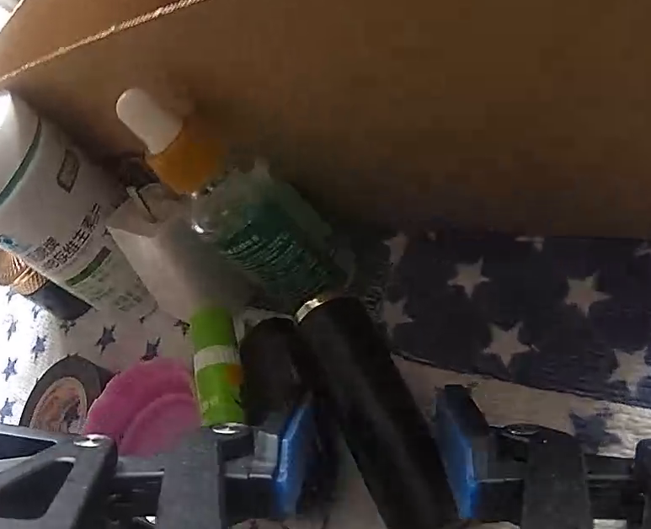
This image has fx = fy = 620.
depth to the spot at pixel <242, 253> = 222 mm
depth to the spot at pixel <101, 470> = 85 mm
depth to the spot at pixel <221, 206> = 215 mm
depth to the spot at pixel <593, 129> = 151 mm
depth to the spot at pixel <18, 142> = 235 mm
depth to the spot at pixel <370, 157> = 203 mm
